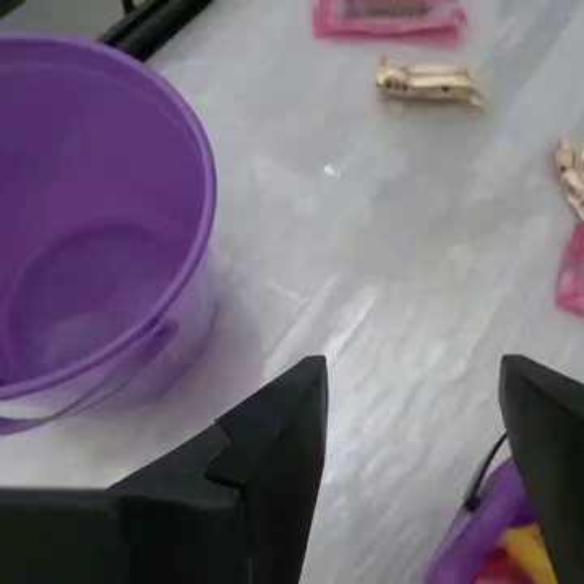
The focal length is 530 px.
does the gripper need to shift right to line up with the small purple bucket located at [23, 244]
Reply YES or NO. NO.
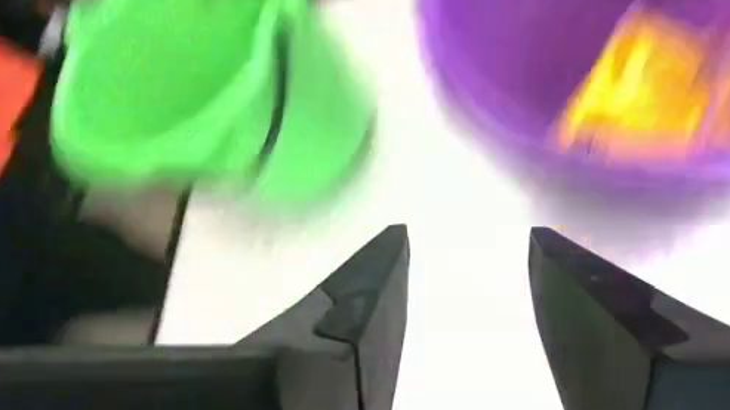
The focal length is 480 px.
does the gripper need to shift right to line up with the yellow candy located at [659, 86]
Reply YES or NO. YES.
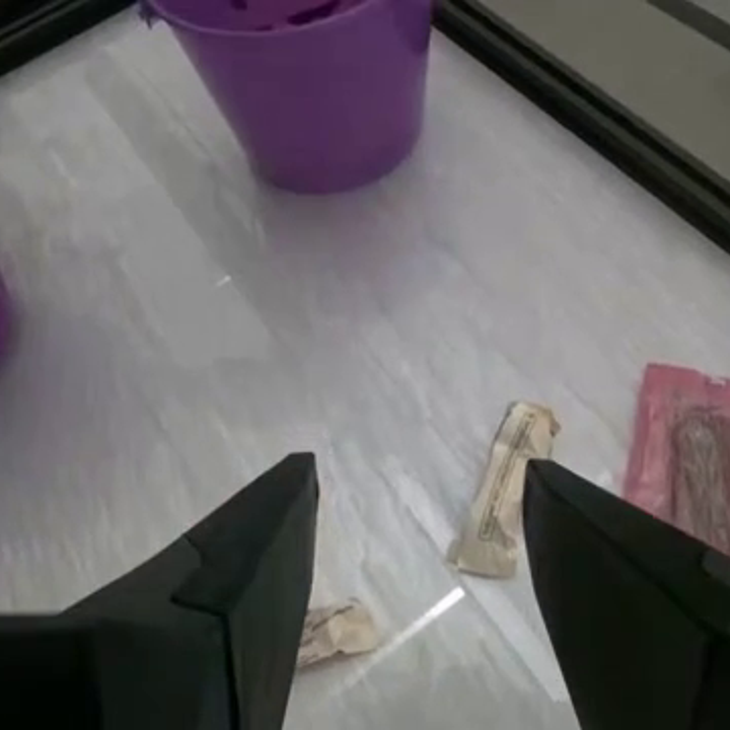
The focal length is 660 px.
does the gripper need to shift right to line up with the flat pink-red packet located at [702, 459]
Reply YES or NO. YES.
